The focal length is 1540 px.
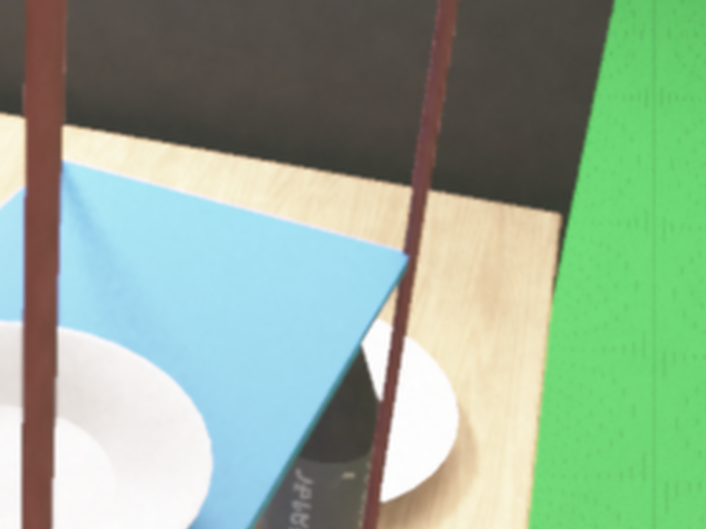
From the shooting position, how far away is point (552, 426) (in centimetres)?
240.1

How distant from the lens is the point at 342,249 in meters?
0.755

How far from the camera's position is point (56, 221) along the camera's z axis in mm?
323

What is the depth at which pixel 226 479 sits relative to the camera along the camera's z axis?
1.976ft

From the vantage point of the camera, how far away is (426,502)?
41.40 inches
